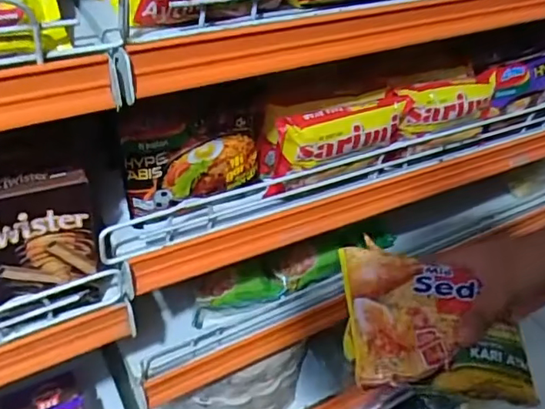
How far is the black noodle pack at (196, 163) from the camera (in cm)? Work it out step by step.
Opposite edges: (123, 169), (257, 154)
True size: about 12.3 cm
Apparent size = sqrt((257 - 123)^2 + (169 - 154)^2) = 135 px
Focal length: about 530 px
Depth = focal length * true size / apparent size = 530 * 12.3 / 135 = 48.3 cm
